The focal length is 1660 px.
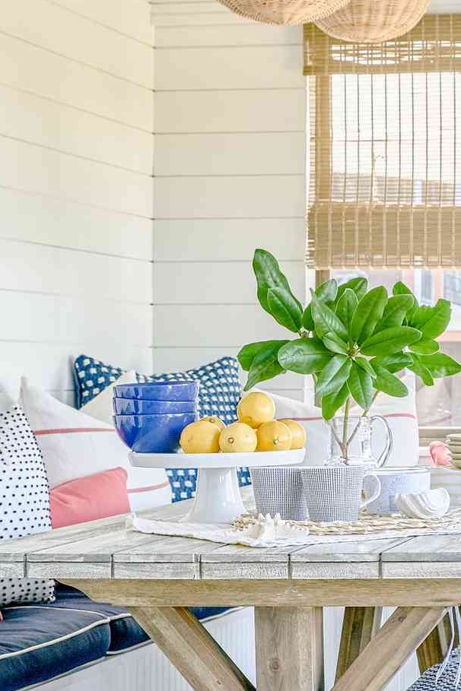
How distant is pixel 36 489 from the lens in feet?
12.3

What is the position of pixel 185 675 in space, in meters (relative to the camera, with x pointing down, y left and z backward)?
(0.54, 0.07, -2.73)

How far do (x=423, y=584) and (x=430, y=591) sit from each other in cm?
2

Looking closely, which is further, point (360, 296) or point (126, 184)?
point (126, 184)

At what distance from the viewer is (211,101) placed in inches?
230

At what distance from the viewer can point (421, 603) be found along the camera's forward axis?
2.46m

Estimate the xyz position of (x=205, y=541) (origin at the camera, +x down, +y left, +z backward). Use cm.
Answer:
(31, 4, -262)

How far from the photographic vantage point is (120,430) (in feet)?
8.93

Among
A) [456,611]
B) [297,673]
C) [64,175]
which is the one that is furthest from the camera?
[64,175]

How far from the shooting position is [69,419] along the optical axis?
4643 millimetres

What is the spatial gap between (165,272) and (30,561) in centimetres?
341

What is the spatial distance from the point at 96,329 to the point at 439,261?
1175mm

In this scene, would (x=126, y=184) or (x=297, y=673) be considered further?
(x=126, y=184)

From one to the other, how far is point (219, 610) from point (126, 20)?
2.31 meters

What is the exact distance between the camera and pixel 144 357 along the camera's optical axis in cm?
582

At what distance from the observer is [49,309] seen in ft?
16.6

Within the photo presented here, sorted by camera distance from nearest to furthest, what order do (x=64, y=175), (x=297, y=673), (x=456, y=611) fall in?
(x=297, y=673) < (x=456, y=611) < (x=64, y=175)

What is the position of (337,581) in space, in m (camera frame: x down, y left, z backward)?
(0.35, -0.16, -2.45)

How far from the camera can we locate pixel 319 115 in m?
5.76

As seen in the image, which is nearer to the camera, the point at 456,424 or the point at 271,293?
the point at 271,293

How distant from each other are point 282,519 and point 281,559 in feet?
1.26

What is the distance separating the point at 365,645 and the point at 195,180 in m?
3.07

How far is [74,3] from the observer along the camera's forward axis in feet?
17.2
